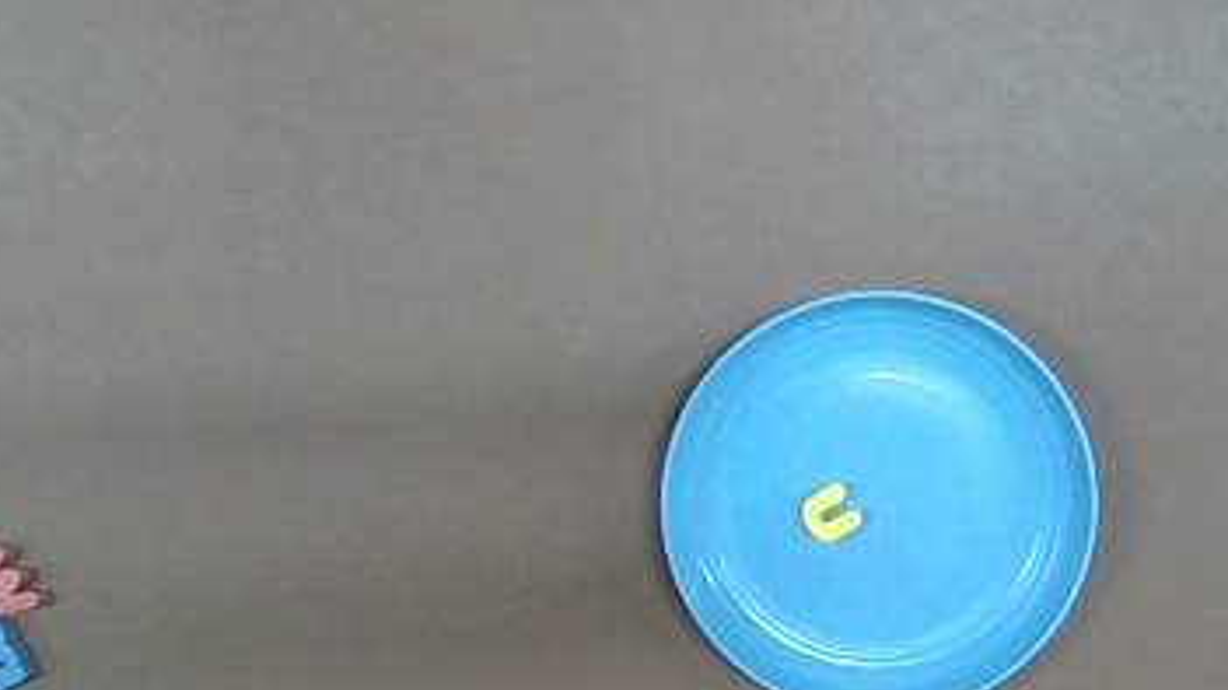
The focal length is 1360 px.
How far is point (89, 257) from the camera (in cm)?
63.9
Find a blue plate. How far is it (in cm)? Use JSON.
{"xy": [876, 471], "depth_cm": 63.0}
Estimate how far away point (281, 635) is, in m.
0.661
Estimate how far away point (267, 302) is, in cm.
63.8
